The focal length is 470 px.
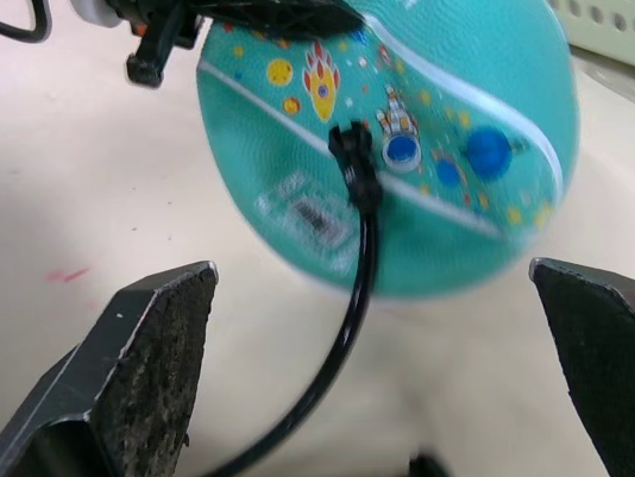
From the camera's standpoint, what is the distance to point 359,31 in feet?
0.63

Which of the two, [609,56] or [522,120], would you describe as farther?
[609,56]

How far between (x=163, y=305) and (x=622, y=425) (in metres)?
0.07

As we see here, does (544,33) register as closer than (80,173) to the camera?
Yes

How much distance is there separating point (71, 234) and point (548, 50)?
0.853ft

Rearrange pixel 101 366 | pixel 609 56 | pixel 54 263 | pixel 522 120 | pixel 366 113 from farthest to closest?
pixel 609 56, pixel 54 263, pixel 366 113, pixel 522 120, pixel 101 366

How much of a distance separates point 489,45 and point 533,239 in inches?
2.79

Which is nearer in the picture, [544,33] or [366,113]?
[544,33]

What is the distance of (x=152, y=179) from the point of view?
30.0 centimetres

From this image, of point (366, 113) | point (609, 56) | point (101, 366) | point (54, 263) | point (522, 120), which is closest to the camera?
point (101, 366)

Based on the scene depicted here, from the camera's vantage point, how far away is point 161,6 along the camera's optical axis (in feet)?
0.60

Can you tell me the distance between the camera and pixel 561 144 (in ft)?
0.53

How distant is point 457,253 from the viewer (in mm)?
179

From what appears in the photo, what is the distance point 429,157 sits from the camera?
0.18 m

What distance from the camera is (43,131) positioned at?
324mm

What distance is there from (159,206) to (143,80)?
0.12 metres

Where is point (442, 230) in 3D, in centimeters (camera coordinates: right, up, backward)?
(5.0, 0.3, -18.2)

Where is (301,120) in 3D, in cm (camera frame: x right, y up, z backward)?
(-0.7, 5.4, -21.2)

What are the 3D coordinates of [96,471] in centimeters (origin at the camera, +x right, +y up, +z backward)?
(-2.8, -3.0, -5.9)

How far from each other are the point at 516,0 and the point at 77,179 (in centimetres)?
26.7

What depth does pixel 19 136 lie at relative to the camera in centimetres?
32.1

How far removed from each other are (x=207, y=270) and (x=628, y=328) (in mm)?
77

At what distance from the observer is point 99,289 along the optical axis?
0.25 meters
